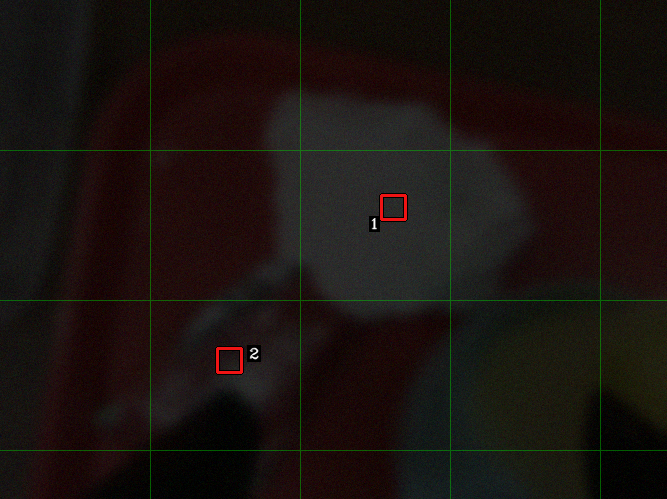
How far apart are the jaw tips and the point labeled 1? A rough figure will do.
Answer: The separation between the fingertips and the point labeled 1 measures 11 cm.
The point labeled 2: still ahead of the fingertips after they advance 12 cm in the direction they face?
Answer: No
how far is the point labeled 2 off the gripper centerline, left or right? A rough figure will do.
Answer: To line the gripper up with the point labeled 2, it needs to move 6 cm to the left.
